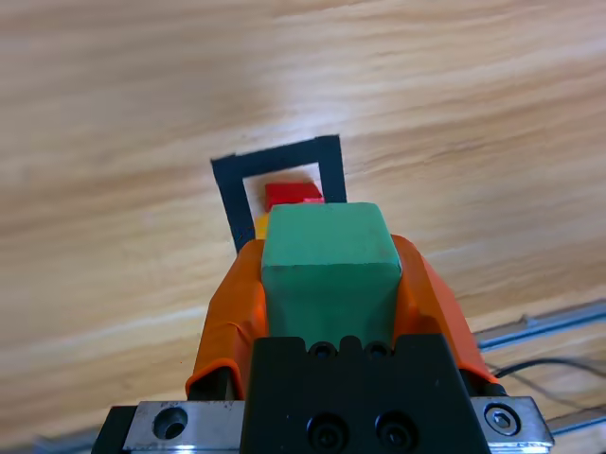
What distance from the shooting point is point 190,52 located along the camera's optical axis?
0.255 meters

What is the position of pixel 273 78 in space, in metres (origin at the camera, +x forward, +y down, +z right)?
(0.271, -0.110, -0.021)

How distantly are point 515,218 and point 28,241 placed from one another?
0.426 meters

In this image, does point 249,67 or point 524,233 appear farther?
point 524,233

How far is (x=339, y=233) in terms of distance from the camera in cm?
11.9

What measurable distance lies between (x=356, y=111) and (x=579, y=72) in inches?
7.60

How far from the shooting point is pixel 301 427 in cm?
6.2

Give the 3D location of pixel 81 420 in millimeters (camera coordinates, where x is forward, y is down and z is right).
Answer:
(370, 192, -221)

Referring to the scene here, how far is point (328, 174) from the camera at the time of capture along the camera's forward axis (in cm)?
30.7

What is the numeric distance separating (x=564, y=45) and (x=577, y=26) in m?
0.015

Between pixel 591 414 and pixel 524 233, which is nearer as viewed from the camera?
pixel 524 233

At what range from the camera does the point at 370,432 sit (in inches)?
2.40

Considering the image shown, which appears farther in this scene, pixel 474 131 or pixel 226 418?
pixel 474 131

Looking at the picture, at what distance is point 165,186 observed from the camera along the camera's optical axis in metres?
0.290

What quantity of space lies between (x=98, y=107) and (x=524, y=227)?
0.385 metres

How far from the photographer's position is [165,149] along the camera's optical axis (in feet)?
0.915

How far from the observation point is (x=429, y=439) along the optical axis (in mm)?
60
